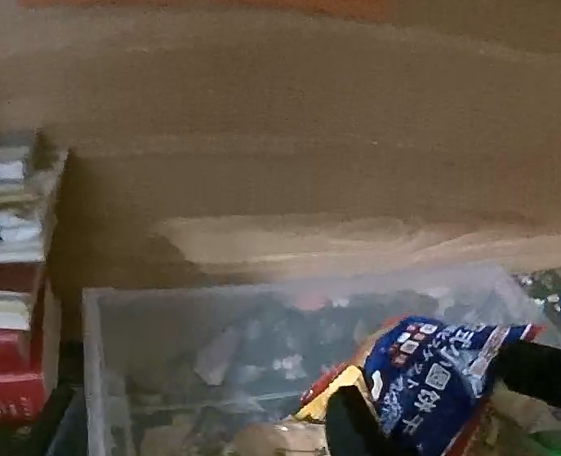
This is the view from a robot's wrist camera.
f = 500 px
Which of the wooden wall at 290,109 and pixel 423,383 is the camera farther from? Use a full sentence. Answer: Of the wooden wall at 290,109 and pixel 423,383, the more distant from the viewpoint is the wooden wall at 290,109.
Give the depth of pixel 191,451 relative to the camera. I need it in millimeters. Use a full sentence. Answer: Relative to the camera, pixel 191,451 sits at a depth of 237 millimeters.
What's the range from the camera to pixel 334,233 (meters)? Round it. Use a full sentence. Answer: Pixel 334,233 is at a depth of 0.35 meters.
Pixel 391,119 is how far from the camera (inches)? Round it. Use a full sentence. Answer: The z-distance from the camera to pixel 391,119 is 12 inches.
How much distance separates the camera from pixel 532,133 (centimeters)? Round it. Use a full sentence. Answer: Measured from the camera, pixel 532,133 is 36 centimeters away.
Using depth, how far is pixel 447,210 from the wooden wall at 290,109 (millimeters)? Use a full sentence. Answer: distance from pixel 447,210 to the wooden wall at 290,109 is roughly 156 millimeters
